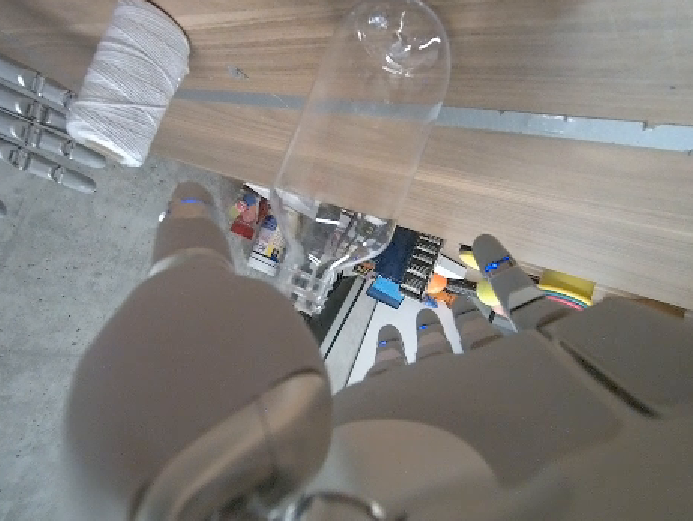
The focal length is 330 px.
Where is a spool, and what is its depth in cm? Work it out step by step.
Position in the image: (138, 68)
Endpoints: (97, 149), (164, 13)
Size in pixels = √((164 − 97)² + (149 − 13)²) = 152 px
Physical size ≈ 9.9 cm
Distance = focal length × physical size ÷ size in pixels = 330 × 9.9 ÷ 152 = 21.5 cm
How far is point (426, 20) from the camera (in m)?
0.153
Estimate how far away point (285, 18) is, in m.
0.192
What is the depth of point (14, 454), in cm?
77.8
